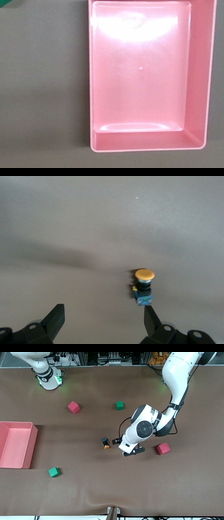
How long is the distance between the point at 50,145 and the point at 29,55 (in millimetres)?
217

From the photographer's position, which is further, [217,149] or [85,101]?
[217,149]

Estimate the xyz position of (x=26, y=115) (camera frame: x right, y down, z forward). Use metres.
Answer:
(-0.199, 0.074, 0.638)

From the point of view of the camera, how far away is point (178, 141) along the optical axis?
62.0cm

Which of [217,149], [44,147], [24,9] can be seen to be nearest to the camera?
[24,9]

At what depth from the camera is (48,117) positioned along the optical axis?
0.644 m

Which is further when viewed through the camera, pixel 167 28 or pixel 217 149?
pixel 217 149

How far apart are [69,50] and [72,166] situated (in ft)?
0.917

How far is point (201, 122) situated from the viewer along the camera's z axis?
0.602m

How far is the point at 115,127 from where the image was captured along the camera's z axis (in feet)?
2.180

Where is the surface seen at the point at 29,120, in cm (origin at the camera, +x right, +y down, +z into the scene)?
(-19.3, 8.5, 64.0)

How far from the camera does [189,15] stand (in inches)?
25.42

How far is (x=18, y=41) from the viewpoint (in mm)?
614

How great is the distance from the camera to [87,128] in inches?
25.86

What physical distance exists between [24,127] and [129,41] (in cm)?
31.4

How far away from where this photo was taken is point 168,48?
2.137ft

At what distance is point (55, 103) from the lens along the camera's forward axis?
0.641 metres

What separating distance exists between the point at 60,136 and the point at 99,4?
0.314 metres

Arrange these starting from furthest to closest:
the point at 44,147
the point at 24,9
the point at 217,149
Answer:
the point at 217,149 → the point at 44,147 → the point at 24,9

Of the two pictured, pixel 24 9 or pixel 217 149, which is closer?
pixel 24 9

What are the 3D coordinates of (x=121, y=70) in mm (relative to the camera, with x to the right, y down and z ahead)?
(20, -30, 648)

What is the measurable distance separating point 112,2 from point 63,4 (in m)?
0.106

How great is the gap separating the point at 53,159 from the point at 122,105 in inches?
8.43
